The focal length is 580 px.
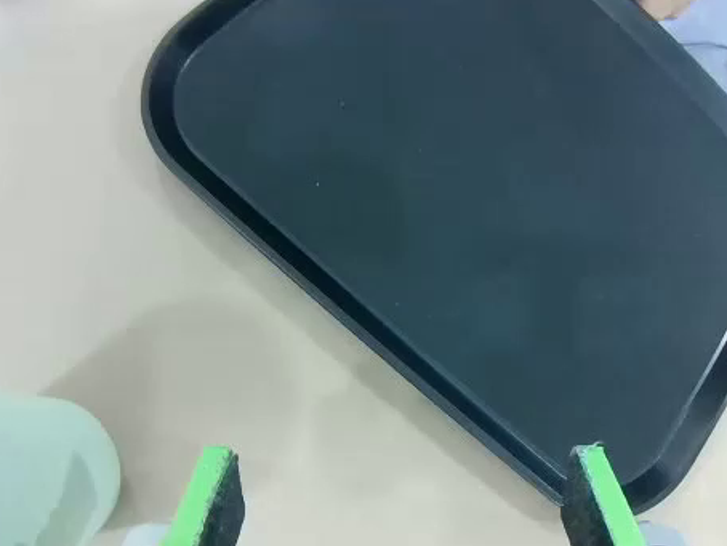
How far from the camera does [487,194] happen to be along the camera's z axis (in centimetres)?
27.8

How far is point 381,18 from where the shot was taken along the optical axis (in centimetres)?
28.8

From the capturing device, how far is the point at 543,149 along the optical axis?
287 mm

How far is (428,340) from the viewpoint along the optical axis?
0.262 metres

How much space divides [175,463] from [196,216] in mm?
112

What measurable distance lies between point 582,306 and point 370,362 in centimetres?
11.0

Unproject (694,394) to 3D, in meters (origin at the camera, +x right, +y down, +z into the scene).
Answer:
(0.180, 0.065, 0.276)

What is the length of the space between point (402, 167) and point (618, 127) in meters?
0.129

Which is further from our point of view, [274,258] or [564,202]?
[564,202]

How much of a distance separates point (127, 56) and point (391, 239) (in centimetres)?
16.6

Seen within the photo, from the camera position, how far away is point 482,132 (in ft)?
0.932

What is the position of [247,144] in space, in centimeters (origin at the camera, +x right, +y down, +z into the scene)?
(-5.5, -6.1, 26.7)

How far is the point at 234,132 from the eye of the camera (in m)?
0.267

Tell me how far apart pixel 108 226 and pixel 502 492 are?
22.5cm

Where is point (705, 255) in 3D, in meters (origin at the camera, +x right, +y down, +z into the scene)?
(0.194, -0.013, 0.292)

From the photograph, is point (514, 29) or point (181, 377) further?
point (514, 29)

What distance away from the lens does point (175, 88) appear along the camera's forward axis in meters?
0.267

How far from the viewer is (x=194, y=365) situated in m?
0.250

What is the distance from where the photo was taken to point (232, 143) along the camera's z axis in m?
0.266

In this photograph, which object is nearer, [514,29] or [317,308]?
[317,308]
